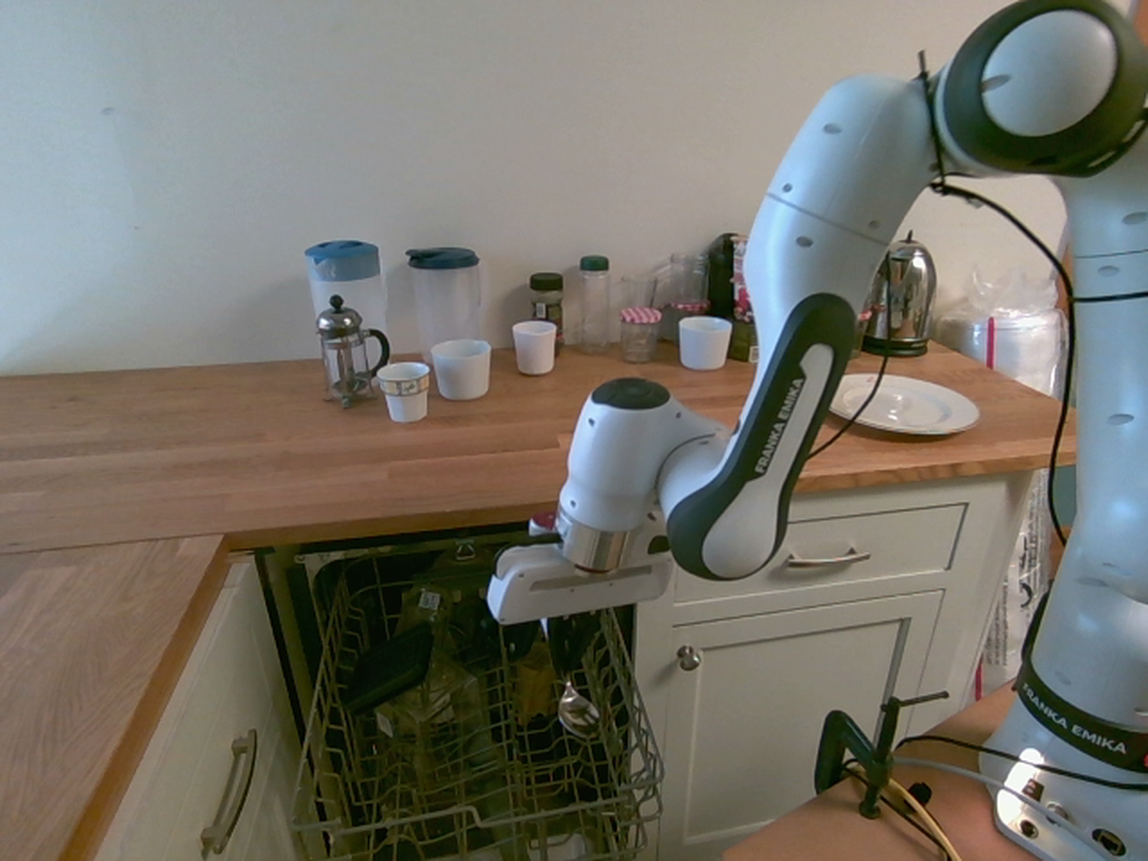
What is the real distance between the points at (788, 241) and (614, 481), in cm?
25.5
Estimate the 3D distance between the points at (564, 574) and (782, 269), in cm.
36.2
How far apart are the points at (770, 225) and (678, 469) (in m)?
0.224
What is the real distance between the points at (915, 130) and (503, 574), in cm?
51.6
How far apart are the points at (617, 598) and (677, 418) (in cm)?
22.7
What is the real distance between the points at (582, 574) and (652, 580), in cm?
9.1
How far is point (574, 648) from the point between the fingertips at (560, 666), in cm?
3.9
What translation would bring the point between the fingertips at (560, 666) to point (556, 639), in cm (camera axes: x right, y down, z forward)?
-0.3, -4.1, -3.7
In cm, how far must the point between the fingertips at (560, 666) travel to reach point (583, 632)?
6.2
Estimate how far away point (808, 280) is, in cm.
55.8
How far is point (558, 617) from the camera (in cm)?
76.4
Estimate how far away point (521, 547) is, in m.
0.700
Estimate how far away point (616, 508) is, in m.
0.680
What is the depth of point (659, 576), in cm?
78.6
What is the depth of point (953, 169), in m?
0.548
